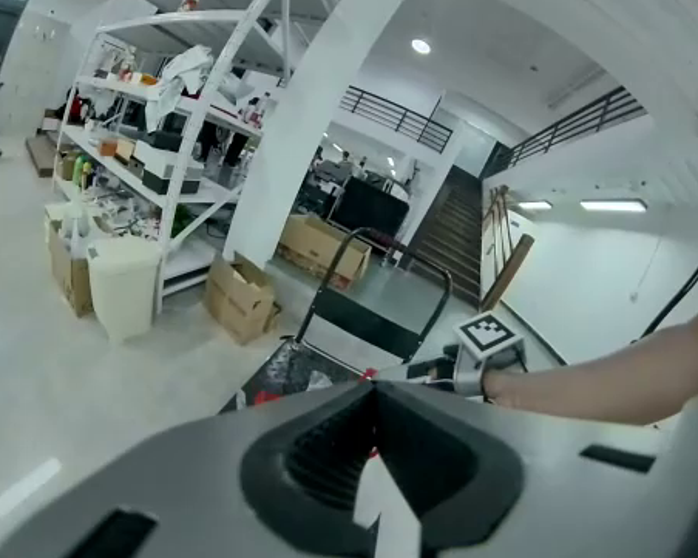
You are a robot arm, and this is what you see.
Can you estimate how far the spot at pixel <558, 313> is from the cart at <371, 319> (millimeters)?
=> 3673 millimeters
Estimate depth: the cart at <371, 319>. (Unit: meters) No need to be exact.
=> 0.98 meters
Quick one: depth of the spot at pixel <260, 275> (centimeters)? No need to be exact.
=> 121 centimeters
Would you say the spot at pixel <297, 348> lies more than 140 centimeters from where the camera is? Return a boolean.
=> false
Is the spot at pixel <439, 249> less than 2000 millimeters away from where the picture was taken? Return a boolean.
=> false
